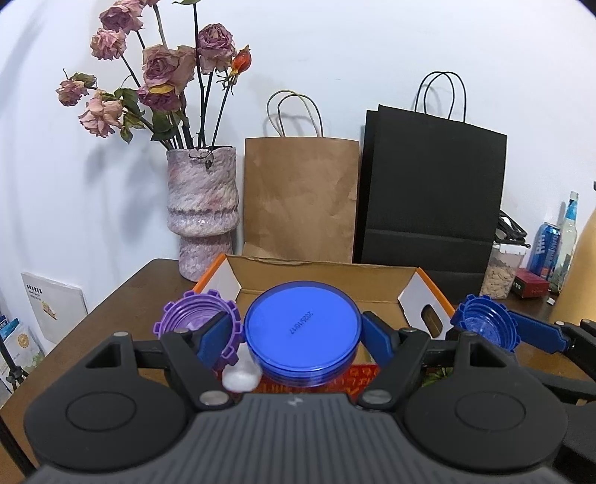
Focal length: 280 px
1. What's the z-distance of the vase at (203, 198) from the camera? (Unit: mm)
420 millimeters
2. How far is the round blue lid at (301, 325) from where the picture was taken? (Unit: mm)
142 millimeters
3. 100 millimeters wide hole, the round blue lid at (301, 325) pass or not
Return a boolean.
true
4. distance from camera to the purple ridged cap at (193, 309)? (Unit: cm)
15.2 centimeters
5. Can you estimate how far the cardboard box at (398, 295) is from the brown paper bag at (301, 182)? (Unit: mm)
254 millimeters
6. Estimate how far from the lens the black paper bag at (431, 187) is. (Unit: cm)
40.2 centimeters
